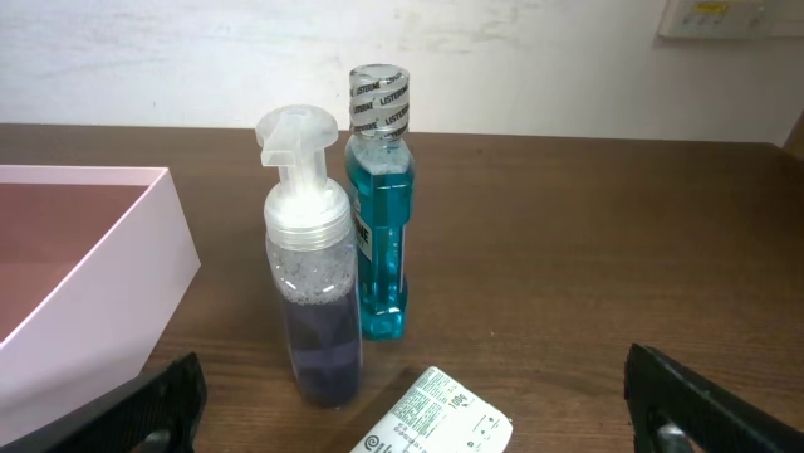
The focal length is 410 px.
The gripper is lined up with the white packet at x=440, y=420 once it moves 2.1 centimetres right and 10.5 centimetres down.
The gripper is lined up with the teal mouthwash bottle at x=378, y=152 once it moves 1.1 centimetres left and 1.7 centimetres up.
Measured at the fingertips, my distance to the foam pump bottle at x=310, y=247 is 10.1 centimetres.
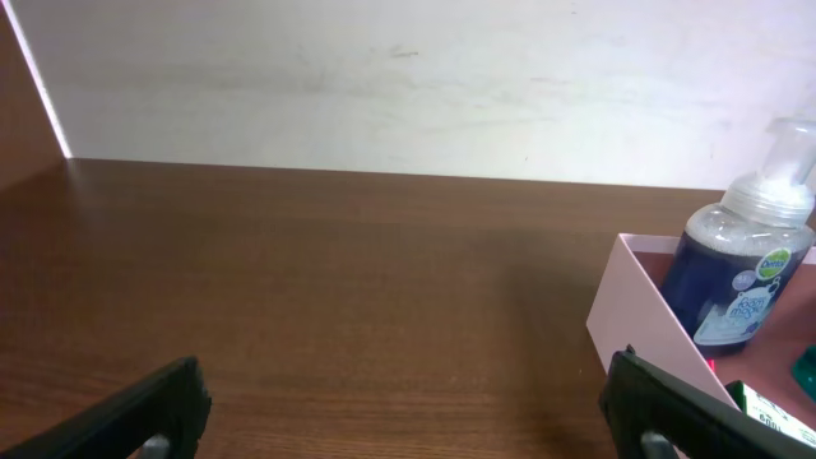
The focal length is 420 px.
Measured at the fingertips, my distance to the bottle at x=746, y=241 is 26.3 centimetres.
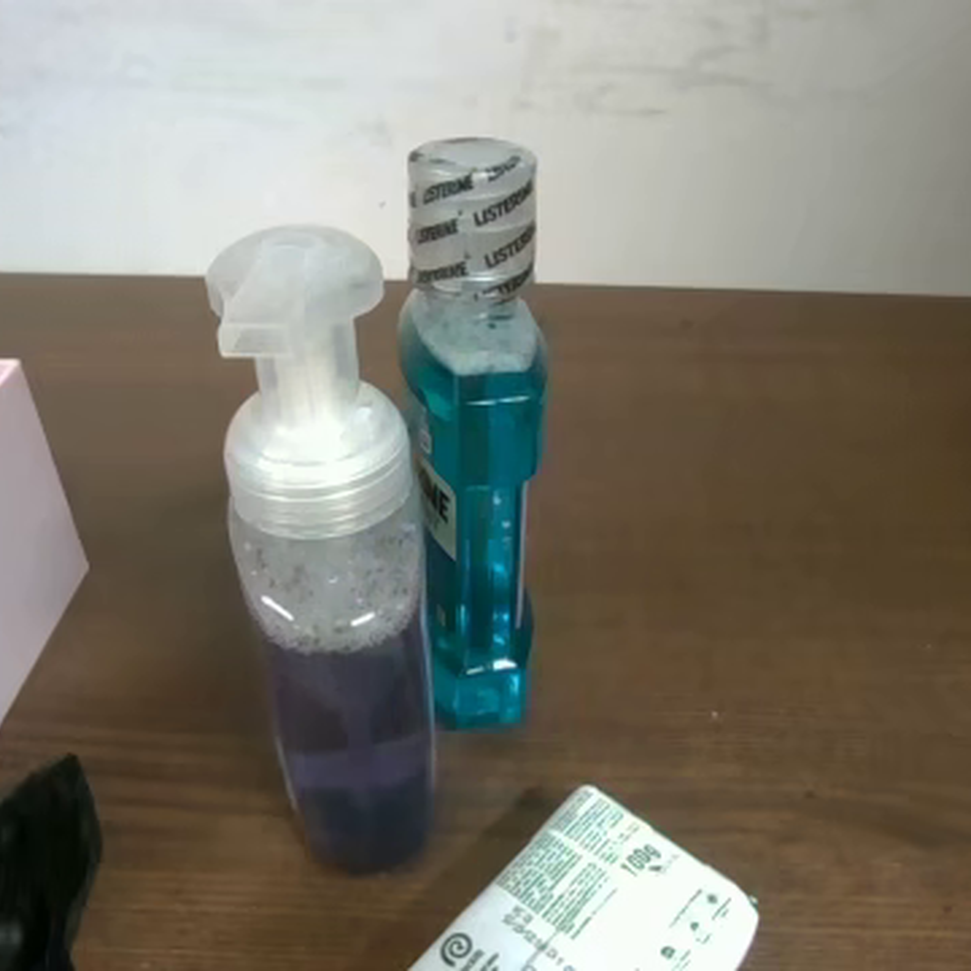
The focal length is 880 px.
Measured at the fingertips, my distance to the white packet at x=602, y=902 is 13.1 centimetres.
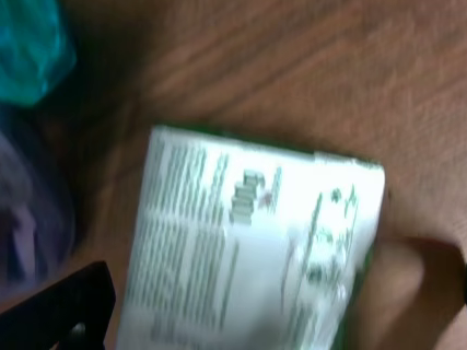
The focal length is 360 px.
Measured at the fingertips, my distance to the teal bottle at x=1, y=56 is 9.2 centimetres.
